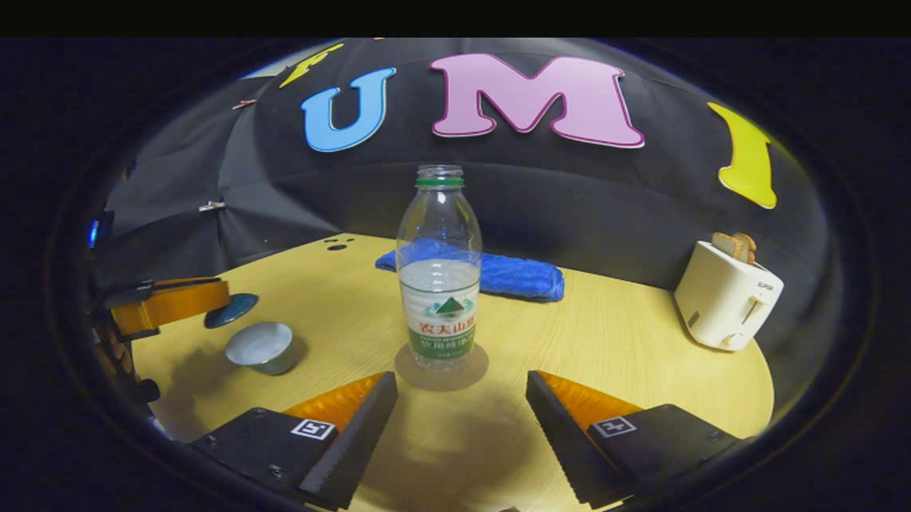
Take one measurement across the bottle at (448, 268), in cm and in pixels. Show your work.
Physical size ≈ 5.8 cm
Edge pixels: (397, 268), (480, 268)
Size in pixels = 480 - 397 = 83 px
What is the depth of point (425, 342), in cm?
20.4
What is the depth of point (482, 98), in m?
0.349
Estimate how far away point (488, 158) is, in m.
0.434
